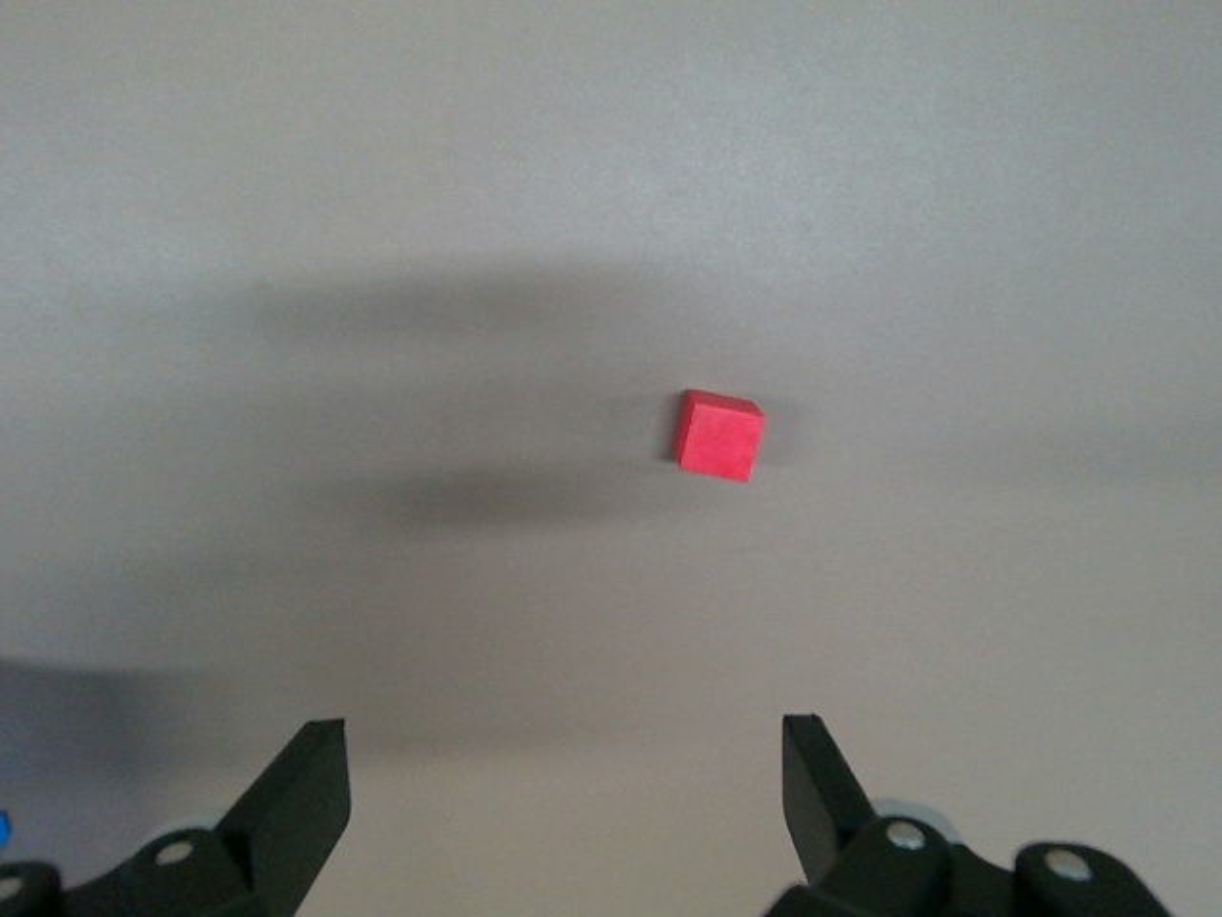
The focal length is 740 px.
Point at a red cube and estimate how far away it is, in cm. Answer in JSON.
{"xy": [720, 436], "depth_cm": 36.0}
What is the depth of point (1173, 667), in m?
0.434
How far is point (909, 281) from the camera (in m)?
0.371
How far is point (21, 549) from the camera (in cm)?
40.7
